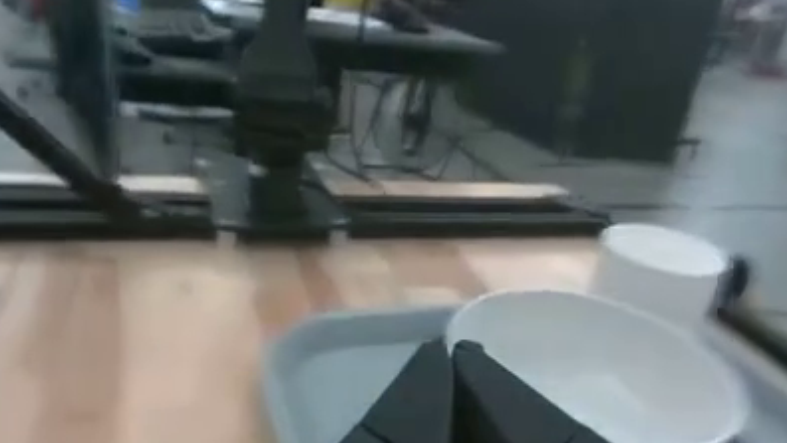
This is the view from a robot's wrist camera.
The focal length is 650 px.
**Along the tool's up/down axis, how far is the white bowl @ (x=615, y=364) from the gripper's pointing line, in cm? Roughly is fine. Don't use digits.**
fifteen centimetres down

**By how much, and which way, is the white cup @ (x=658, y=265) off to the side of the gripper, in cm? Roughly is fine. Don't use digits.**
seventeen centimetres to the right

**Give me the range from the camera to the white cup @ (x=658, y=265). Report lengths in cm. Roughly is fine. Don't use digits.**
forty-four centimetres

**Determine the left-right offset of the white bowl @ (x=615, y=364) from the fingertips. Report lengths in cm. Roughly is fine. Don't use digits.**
thirteen centimetres to the right

